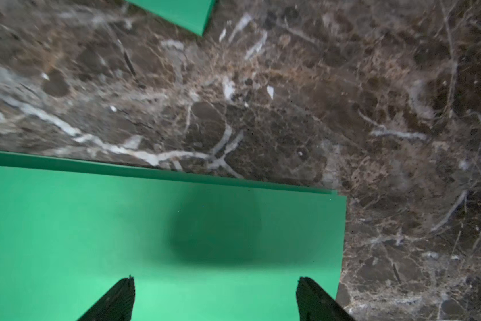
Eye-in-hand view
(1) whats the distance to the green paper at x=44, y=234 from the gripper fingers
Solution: approximately 4.6in
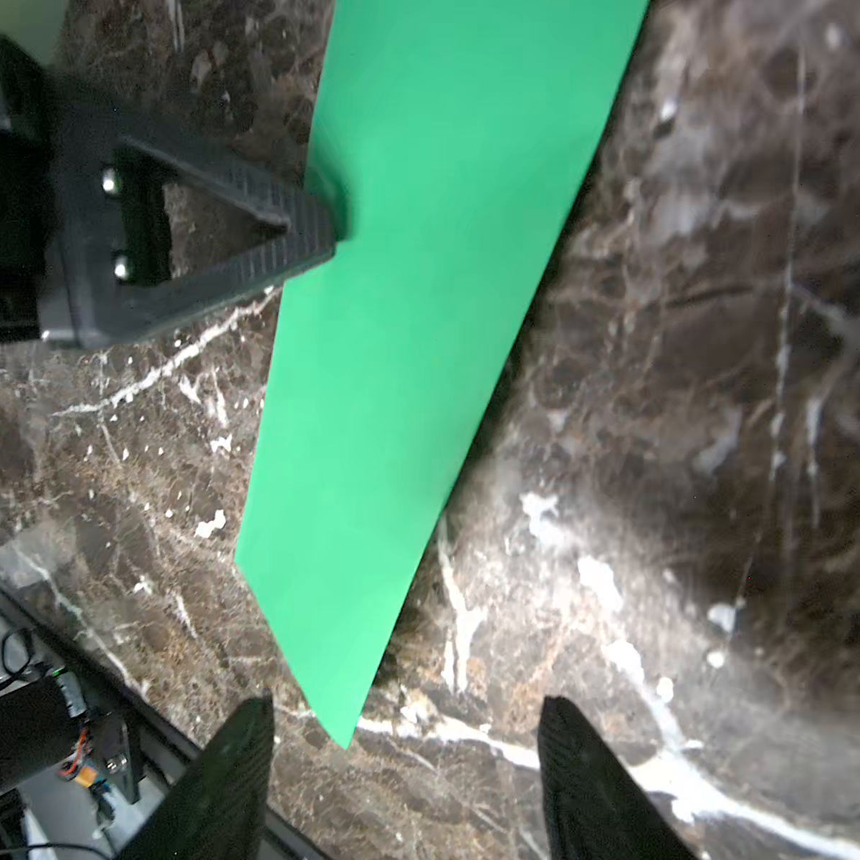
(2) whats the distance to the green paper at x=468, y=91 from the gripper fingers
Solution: approximately 5.9in
